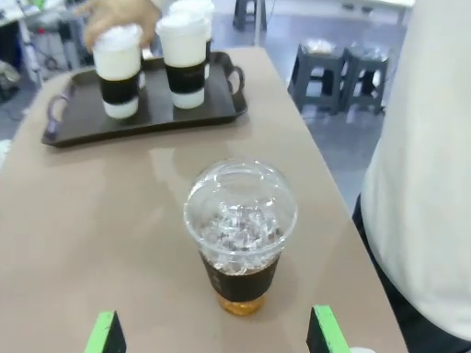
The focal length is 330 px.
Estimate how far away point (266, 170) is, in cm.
26.3
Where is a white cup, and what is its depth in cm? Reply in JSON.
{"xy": [116, 51], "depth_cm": 45.4}
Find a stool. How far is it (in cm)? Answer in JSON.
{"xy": [308, 62], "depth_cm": 199.1}
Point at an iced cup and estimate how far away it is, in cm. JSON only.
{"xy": [241, 207], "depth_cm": 23.7}
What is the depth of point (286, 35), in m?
3.195
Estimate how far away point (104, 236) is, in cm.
42.2
